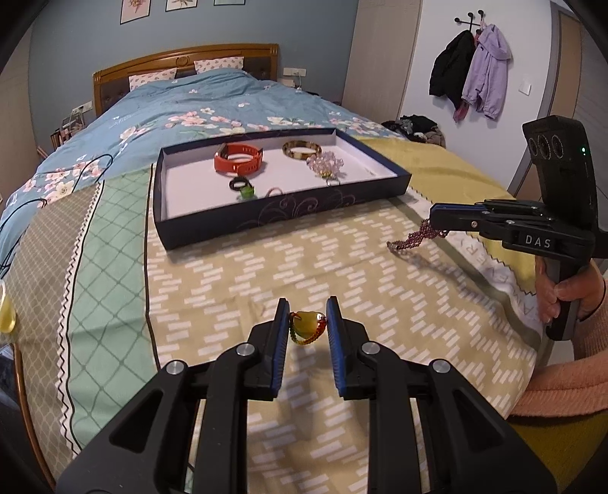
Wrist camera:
Between the dark blue tray located at x=281, y=215 and pixel x=451, y=206, which is nearer the lens?
pixel x=451, y=206
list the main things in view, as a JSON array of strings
["bed", "pillows", "floral bedding", "patterned tablecloth", "shallow tray", "red band", "bracelets", "beaded jewelry", "gripper jaws", "handheld gripper marked DAS", "person's hand", "wall hooks", "jackets", "framed pictures"]
What is the distance between pixel x=327, y=175 and the spot located at x=247, y=190, measured point to point?
0.111 metres
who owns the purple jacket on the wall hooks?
Can't tell who owns it from the photo.
What's the depth of pixel x=376, y=225 in this frame?
0.241 metres
Estimate the distance from the camera to the spot located at x=247, y=190.
0.242 metres
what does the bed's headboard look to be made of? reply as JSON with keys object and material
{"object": "headboard", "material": "wood, with darker panels that may be padded"}
